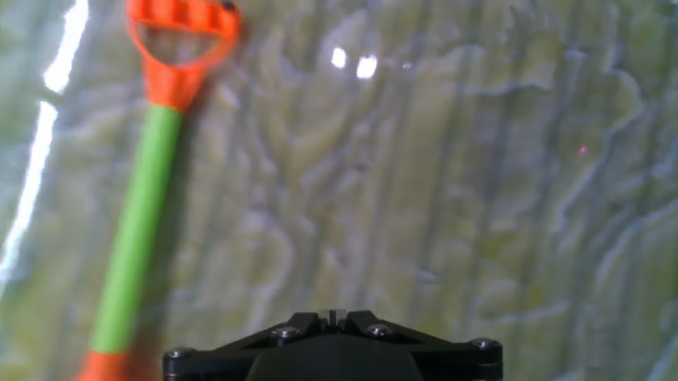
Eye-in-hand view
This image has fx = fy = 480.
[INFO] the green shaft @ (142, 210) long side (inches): 7
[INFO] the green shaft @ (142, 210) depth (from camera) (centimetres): 33
